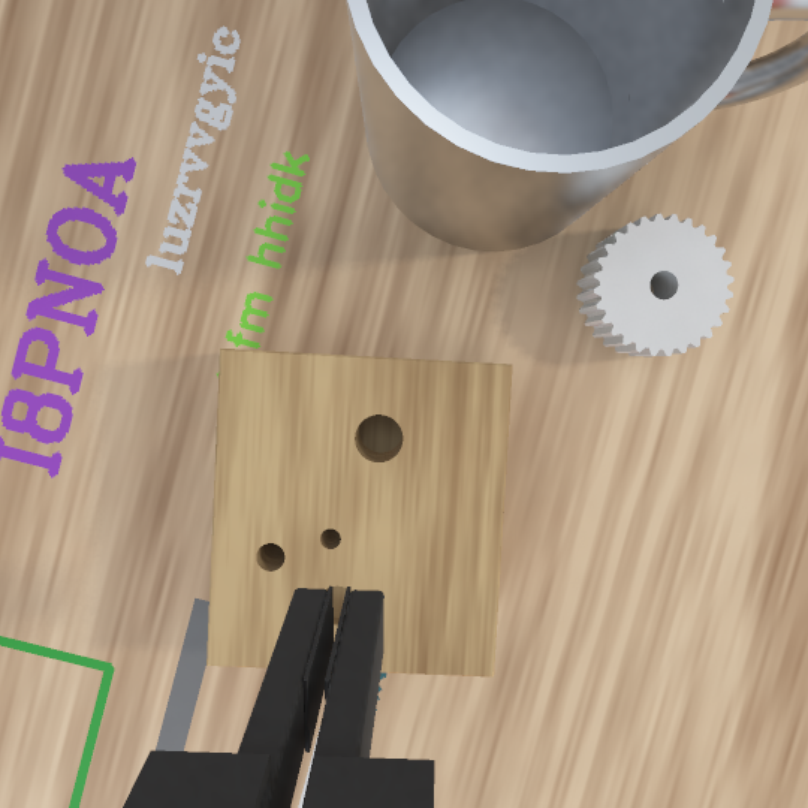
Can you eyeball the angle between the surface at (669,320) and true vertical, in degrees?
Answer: 90°
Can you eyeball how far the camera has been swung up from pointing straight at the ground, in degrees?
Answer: 3°
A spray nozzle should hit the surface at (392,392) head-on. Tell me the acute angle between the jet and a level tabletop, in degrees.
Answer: 90°
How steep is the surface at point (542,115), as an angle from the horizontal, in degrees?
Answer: 0°
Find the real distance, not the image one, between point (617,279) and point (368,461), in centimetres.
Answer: 8.2 centimeters
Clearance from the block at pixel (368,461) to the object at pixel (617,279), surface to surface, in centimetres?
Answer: 2.8 centimeters
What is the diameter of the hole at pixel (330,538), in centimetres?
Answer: 0.5 centimeters
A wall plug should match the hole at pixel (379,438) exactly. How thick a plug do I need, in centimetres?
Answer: 1.2 centimeters
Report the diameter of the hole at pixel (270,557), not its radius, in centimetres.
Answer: 0.7 centimeters
